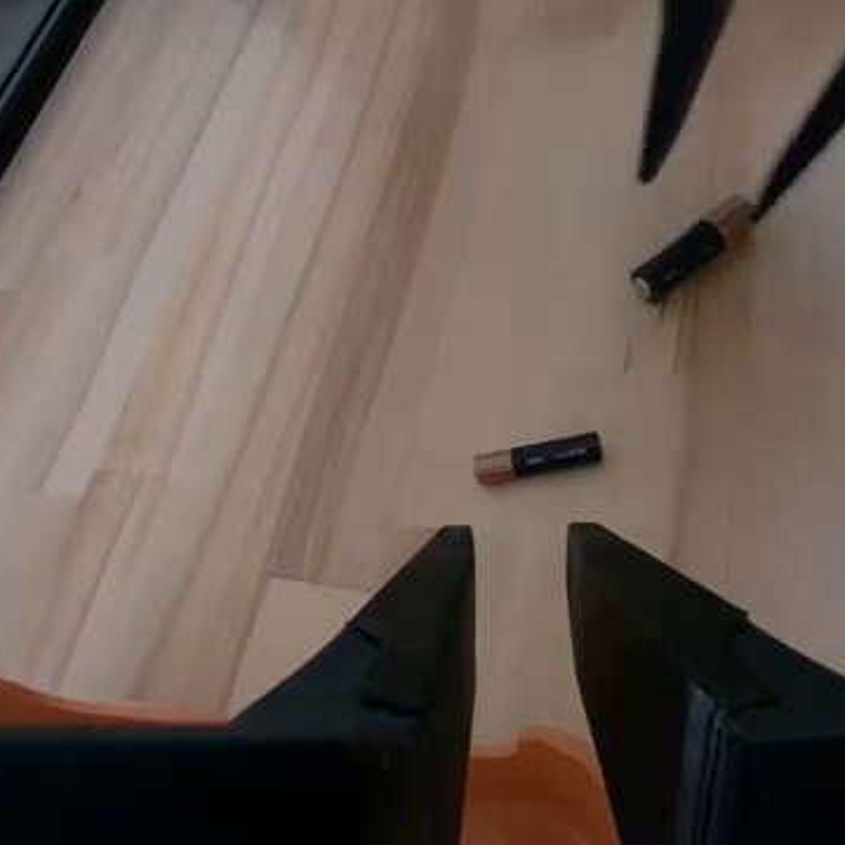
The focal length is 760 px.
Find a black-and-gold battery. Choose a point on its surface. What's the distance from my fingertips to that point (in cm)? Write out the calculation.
Where the fingertips would meet: at (511, 561), depth ≈ 11.0 cm
Black-and-gold battery: at (573, 453), depth ≈ 25.2 cm
Forward = object depth − fingertip depth = 25.2 − 11.0 = 14.2 cm
Right of the fingertips ≈ 3.4 cm
Down from the fingertips ≈ -1.1 cm
Distance = √(forward² + right² + down²) = √(14.2² + 3.4² + (-1.1)²) = 14.6 cm
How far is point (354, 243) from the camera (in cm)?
33.3
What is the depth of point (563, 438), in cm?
26.3
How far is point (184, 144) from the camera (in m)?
0.401
